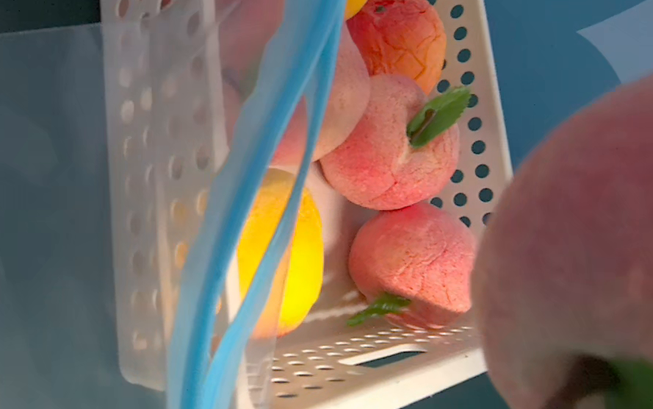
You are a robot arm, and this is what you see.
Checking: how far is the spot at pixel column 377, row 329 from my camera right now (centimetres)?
Approximately 30.3 cm

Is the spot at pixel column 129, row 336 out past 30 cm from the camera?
No

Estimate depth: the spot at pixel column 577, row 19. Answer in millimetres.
Approximately 588 mm

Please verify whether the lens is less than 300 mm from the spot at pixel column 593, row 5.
No

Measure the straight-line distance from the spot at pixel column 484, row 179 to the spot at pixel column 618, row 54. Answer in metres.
Approximately 0.306 m

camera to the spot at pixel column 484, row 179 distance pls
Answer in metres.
Approximately 0.359 m

